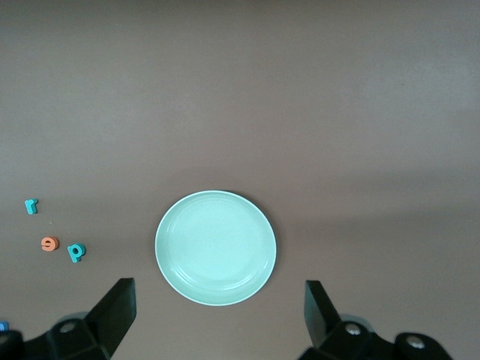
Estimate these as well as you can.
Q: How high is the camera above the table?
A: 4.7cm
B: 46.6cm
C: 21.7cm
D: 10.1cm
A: B
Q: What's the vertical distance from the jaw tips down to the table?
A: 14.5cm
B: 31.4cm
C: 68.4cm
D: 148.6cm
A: B
